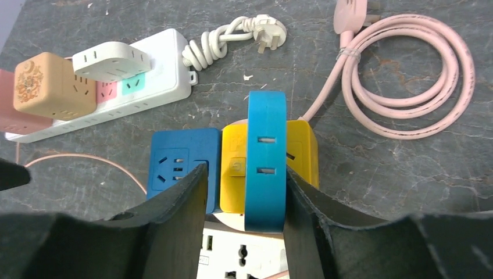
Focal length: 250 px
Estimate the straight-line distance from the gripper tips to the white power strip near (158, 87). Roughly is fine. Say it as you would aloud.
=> seventeen centimetres
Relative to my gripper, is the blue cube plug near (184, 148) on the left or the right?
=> left
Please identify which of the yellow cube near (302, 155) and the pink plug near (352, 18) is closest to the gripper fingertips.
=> the yellow cube
